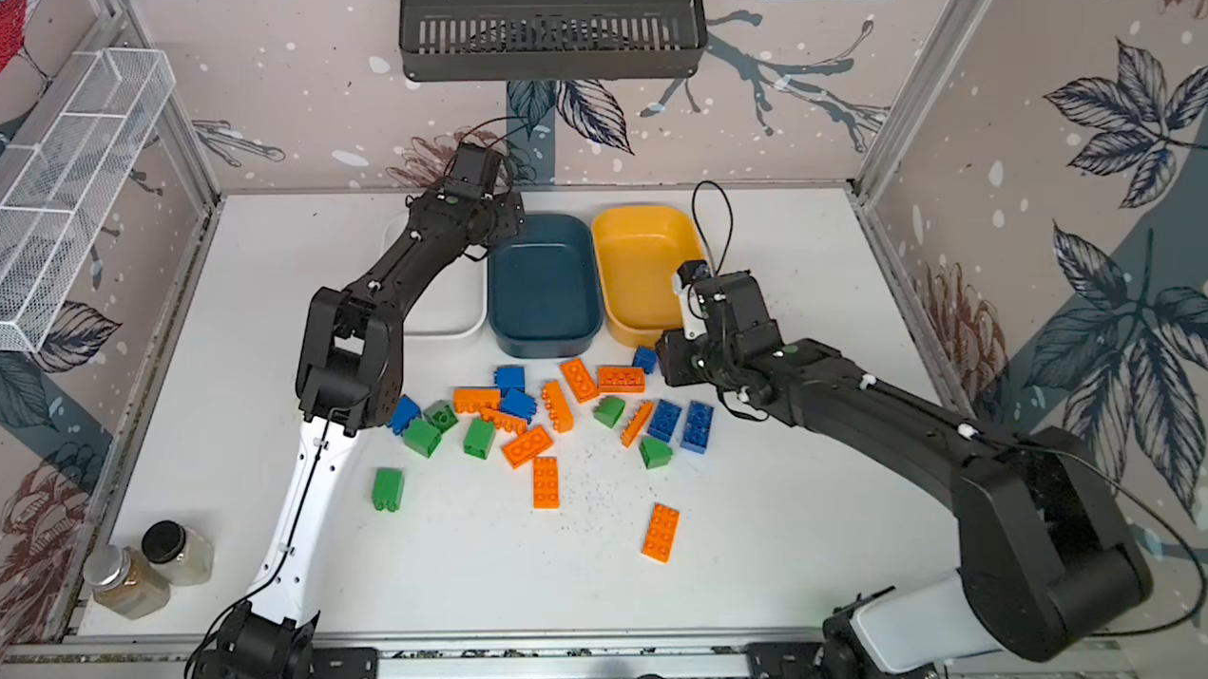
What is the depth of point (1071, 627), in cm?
43.1
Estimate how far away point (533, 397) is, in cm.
96.4
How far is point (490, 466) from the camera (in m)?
0.904
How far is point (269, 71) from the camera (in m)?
1.086
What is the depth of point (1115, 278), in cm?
74.8
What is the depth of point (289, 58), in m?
1.077
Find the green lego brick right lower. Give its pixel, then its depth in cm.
(655, 453), 89.7 cm
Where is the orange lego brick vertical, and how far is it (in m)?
(555, 398), 0.956 m
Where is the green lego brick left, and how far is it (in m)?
(420, 436), 0.917 m
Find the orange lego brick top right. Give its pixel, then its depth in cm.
(611, 378), 97.7 cm
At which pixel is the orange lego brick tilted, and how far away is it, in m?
(518, 451), 0.919 m
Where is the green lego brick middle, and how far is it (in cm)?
(478, 441), 91.7 cm
